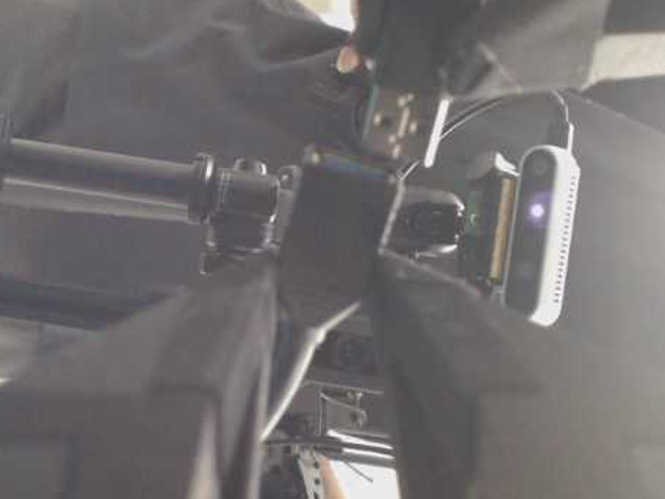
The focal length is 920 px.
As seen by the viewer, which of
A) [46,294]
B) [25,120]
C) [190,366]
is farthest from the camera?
[25,120]

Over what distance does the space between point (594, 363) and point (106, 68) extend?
756 millimetres

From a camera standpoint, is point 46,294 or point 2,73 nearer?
point 46,294

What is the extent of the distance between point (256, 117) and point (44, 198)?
290 mm

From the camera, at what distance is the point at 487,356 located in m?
0.094

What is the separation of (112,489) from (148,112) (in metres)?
0.738

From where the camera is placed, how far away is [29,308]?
47.2 centimetres

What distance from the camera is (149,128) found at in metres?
0.774

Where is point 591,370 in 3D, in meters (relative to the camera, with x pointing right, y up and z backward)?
(0.025, -0.012, -0.091)

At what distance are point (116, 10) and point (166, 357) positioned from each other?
788 millimetres

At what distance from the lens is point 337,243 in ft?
0.511

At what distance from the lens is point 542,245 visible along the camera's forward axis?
473mm

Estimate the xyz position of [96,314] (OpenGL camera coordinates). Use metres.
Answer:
(-0.123, -0.034, -0.475)

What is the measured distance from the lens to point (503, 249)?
18.99 inches

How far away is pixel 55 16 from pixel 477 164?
0.481 meters

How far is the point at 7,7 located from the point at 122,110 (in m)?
0.152

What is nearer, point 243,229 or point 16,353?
point 243,229

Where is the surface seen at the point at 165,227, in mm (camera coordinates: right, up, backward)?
(-137, 18, -752)

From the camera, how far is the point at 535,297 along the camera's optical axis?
47.2 cm

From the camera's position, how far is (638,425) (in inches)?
3.18

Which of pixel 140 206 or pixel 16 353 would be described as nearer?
pixel 140 206

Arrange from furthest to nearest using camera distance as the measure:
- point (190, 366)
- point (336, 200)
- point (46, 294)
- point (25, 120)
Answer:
point (25, 120) > point (46, 294) > point (336, 200) > point (190, 366)

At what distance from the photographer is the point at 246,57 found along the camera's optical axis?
2.644 feet
